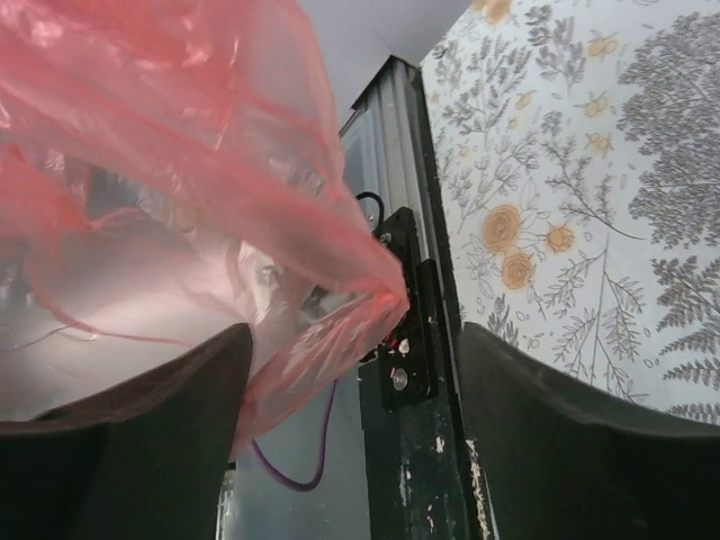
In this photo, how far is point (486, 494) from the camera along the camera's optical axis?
32.0 cm

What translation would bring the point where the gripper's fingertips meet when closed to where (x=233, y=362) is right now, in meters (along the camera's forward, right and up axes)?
(-0.023, -0.035, -0.006)

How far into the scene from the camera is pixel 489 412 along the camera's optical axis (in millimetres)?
118

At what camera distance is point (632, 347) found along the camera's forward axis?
24.7 cm

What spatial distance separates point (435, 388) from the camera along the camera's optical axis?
375mm

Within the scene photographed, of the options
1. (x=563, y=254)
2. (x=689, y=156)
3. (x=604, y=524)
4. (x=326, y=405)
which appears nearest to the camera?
(x=604, y=524)

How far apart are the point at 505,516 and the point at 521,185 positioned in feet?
0.927

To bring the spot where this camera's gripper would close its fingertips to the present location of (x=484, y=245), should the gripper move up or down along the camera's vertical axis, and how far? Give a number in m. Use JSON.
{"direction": "up", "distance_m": 0.043}

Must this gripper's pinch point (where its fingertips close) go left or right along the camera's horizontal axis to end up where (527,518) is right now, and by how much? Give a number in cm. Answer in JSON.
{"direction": "right", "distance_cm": 3.6}

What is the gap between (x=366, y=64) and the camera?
1.836 ft

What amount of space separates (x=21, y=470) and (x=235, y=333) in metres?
0.080

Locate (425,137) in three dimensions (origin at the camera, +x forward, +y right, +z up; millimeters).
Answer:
(473, 70, 147)

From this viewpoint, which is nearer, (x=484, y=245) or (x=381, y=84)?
(x=484, y=245)

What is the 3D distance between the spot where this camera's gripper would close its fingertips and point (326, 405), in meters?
0.388

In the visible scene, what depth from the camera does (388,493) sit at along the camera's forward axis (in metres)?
0.394

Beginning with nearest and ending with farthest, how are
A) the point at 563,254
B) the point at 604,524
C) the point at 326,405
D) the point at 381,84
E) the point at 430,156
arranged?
the point at 604,524, the point at 563,254, the point at 430,156, the point at 326,405, the point at 381,84

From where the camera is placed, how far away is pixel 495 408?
0.369ft

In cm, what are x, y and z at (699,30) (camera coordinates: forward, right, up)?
(25.4, 19.7, 14.2)

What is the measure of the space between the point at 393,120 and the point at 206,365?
1.586 ft

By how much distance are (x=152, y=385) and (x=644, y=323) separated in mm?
254

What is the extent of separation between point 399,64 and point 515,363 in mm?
535

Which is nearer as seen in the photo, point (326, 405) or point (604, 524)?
point (604, 524)

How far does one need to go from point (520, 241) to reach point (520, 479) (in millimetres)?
259

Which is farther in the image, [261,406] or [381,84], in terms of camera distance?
[381,84]

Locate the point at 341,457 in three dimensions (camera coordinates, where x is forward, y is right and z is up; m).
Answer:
(0.468, -0.020, -0.194)

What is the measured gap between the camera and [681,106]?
0.253 m

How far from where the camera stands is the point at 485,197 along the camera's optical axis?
371 millimetres
